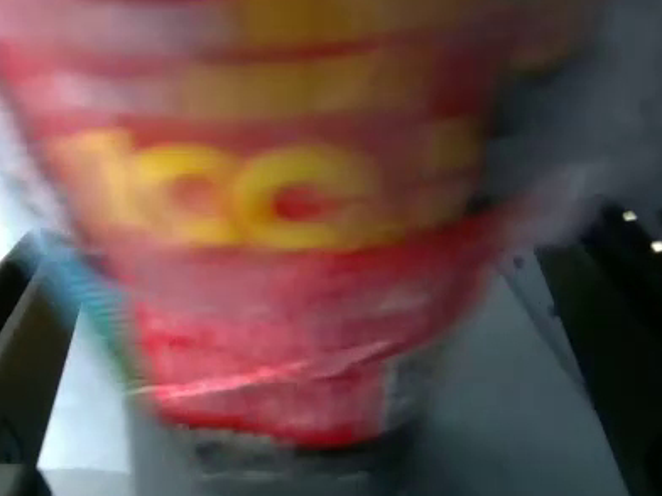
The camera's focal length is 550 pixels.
point (622, 277) depth estimate: 96 mm
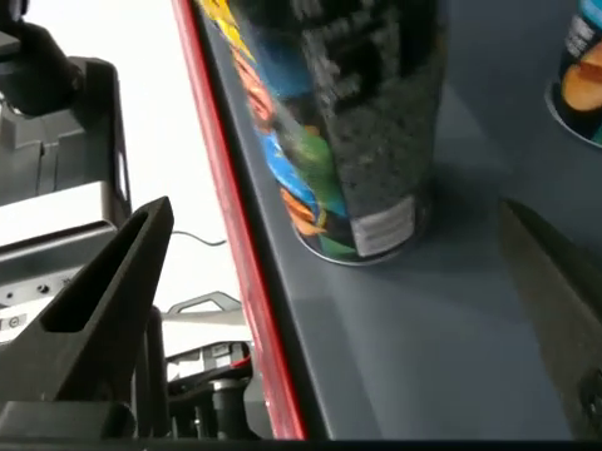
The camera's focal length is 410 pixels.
point (506, 167) depth estimate: 201 mm
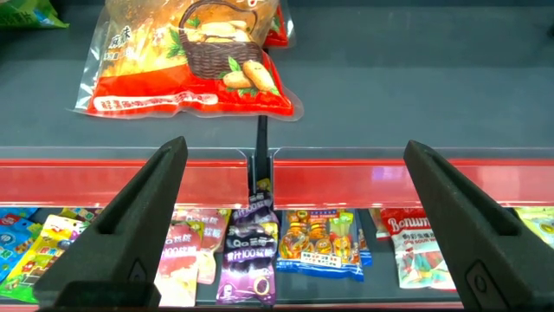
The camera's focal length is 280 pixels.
the snack bag at (191, 52) depth estimate: 227 mm
